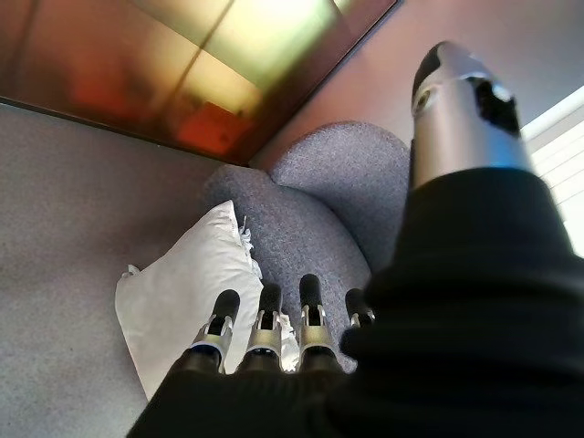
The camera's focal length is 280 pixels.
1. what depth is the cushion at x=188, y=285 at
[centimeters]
About 60.8cm
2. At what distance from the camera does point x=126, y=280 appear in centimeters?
About 74.3cm
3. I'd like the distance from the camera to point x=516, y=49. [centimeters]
About 102.6cm
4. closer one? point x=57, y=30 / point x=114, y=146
Point x=57, y=30
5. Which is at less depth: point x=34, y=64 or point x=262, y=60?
Point x=34, y=64
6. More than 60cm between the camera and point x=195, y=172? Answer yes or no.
Yes
